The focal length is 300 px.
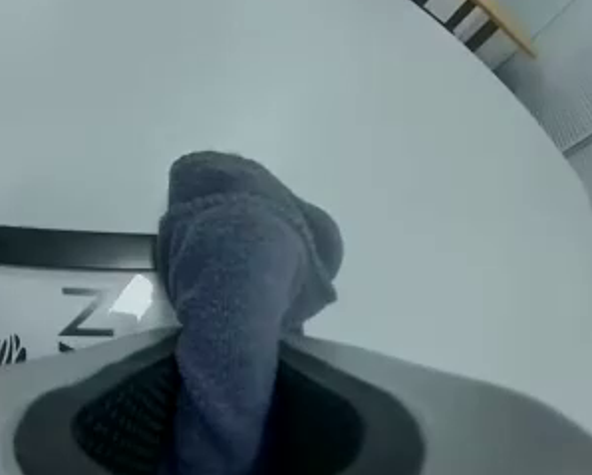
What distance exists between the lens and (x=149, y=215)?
0.129m

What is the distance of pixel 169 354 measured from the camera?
80mm

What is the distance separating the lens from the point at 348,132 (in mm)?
223

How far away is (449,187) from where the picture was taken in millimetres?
273

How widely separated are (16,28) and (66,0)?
0.156 ft

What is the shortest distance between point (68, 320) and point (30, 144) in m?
0.091

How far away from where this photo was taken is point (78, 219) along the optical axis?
111 mm

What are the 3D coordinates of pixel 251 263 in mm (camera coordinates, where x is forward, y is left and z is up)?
(90, 13, -8)

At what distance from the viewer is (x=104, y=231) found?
4.53 inches

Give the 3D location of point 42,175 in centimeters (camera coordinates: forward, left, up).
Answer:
(10.6, 11.7, 2.5)

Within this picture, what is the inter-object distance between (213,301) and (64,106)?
135 mm

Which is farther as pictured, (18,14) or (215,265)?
(18,14)

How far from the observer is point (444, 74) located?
380 mm

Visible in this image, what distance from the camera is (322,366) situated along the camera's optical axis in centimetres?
8.6

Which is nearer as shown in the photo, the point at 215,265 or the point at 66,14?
the point at 215,265

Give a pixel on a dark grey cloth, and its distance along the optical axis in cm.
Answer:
[243,257], 8.9 cm

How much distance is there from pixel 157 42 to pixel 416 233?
0.229 m

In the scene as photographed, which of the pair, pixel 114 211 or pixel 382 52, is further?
pixel 382 52
